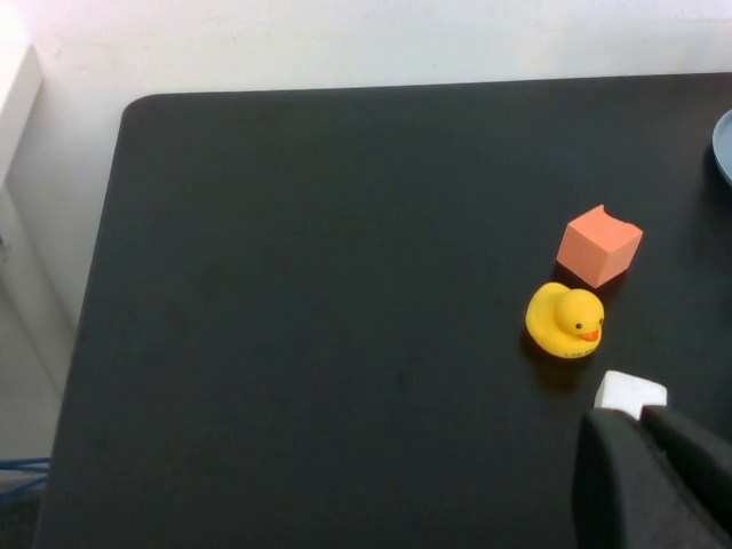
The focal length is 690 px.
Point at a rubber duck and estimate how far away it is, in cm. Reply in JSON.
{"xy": [565, 317], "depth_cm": 46.2}
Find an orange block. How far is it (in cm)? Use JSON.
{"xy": [598, 246], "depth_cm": 50.7}
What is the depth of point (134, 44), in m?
0.666
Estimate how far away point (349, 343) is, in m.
0.477
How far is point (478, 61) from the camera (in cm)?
72.5
